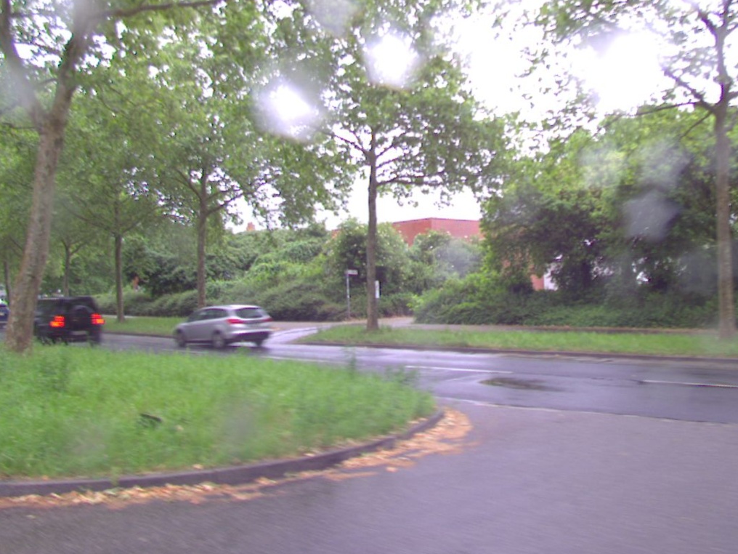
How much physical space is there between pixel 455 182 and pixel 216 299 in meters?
26.8

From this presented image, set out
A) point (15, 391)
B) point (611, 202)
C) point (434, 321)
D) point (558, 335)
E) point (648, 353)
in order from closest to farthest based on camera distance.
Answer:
point (15, 391) → point (648, 353) → point (558, 335) → point (611, 202) → point (434, 321)

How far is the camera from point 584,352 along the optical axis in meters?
18.3

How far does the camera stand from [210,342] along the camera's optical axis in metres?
25.5

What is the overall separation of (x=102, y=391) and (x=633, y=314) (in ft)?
67.0

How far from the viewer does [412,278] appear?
43597mm

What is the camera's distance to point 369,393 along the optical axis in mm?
9425

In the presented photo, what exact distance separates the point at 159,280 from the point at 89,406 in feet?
171

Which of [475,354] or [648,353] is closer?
[648,353]

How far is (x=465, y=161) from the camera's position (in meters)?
26.6

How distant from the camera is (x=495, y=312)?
1178 inches

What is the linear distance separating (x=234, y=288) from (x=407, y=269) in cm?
1472

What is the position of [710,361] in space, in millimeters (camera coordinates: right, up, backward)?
(7726, -1859, -15748)

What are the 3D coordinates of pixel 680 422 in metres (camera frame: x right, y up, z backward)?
(4.01, -1.81, -8.99)

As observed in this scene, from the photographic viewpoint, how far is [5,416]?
7.70 m

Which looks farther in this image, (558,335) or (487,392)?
(558,335)

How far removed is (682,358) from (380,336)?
462 inches

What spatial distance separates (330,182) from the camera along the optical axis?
30337 millimetres

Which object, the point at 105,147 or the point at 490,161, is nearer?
the point at 490,161

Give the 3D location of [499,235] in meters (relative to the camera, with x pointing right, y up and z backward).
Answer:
(5.82, 1.75, -31.76)

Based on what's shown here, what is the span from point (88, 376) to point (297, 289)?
105ft

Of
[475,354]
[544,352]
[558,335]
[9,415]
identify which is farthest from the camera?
[558,335]

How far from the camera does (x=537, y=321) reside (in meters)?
27.7
